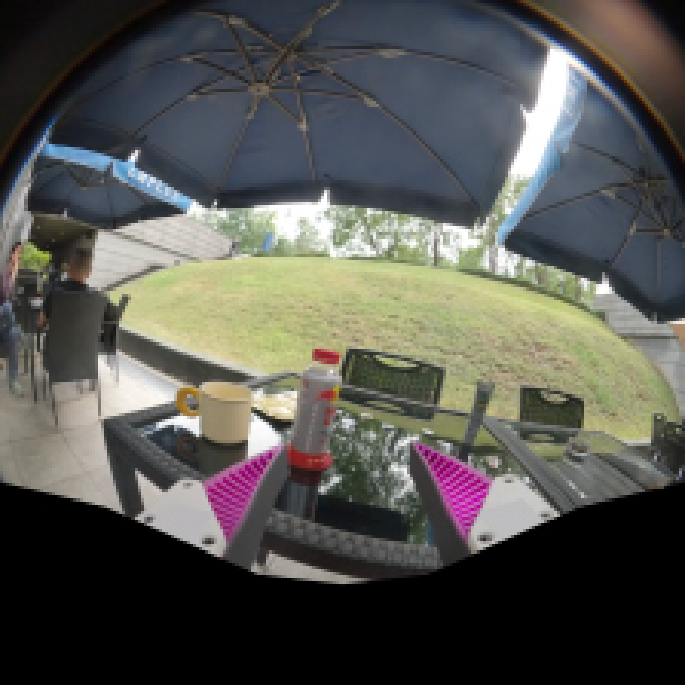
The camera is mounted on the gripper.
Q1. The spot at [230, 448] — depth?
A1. 0.37 metres

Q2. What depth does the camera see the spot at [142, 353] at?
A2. 2.83 metres

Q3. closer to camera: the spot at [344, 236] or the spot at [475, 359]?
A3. the spot at [475, 359]

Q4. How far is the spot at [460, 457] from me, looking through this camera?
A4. 0.50 metres

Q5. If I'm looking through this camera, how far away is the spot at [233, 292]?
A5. 4.61 metres

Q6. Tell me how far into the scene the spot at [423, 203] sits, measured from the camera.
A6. 1.81 metres

